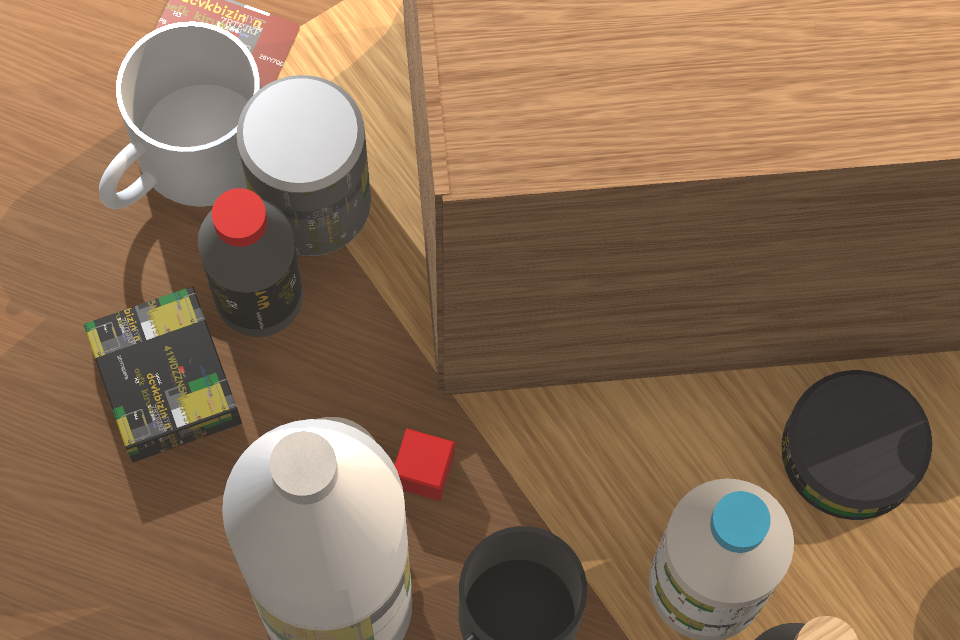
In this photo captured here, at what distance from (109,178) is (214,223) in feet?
0.360

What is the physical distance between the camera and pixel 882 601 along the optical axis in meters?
1.249

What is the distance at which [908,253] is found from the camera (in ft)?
3.696

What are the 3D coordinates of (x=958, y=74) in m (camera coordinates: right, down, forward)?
(0.230, -0.118, 1.022)

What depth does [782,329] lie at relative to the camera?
1229mm

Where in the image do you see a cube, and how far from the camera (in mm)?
(424, 463), 1244 mm

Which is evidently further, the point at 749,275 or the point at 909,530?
the point at 909,530

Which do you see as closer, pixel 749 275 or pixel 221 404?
pixel 749 275

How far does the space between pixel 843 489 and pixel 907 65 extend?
30.6cm

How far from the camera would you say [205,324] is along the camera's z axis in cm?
127.1

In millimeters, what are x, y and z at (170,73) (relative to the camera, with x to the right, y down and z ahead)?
(-193, -154, 1323)

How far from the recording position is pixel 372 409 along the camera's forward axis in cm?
128.6

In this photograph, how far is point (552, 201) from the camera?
1.010 m

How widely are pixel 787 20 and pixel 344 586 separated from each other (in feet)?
1.137

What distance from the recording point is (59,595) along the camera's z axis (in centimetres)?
124.5

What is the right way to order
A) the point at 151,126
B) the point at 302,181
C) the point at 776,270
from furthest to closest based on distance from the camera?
the point at 151,126
the point at 302,181
the point at 776,270

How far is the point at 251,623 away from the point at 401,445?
0.136 m

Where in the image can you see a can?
(856, 444)

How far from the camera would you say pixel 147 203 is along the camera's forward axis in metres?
1.328
